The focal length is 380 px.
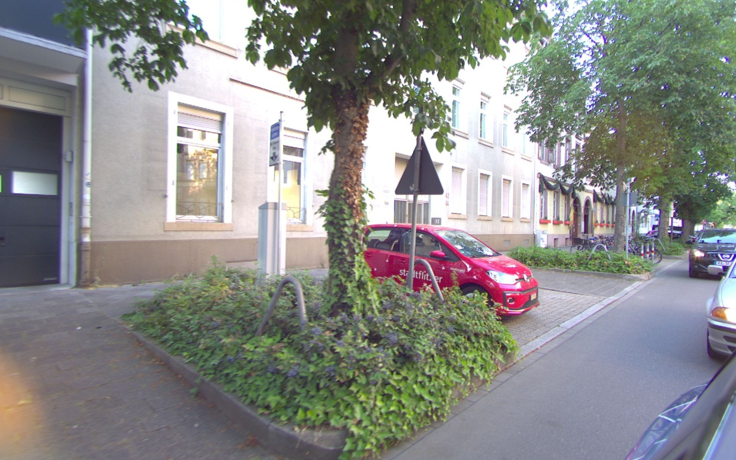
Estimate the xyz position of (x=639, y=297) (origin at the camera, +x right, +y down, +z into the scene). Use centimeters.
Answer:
(587, 141, 839)

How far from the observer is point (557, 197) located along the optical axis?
2613 centimetres

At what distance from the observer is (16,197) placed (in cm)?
668

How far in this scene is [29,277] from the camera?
683 centimetres

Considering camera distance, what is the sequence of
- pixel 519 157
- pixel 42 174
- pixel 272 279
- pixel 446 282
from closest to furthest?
1. pixel 272 279
2. pixel 446 282
3. pixel 42 174
4. pixel 519 157

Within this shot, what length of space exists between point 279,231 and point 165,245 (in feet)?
9.50

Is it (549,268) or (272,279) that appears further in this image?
(549,268)

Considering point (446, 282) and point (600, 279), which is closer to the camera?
point (446, 282)

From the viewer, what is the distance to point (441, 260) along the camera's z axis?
6311 mm

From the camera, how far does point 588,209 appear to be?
107ft

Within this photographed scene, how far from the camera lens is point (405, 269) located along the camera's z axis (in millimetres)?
6712

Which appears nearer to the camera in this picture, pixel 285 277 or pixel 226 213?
pixel 285 277

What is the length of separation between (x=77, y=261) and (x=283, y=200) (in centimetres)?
390

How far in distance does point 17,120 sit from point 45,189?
1207 mm

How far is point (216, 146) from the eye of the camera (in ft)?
29.1

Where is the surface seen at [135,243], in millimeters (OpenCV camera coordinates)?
(-4565, 249, 7459)

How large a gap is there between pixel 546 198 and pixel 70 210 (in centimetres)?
2434

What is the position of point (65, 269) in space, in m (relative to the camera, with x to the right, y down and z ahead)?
(-5.68, 0.70, 7.14)

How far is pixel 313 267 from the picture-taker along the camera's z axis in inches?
416

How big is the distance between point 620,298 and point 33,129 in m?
12.0

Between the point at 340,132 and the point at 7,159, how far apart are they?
22.0 ft

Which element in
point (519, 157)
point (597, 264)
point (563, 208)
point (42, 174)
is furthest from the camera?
point (563, 208)

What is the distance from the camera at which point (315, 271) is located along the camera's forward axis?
9.89 meters
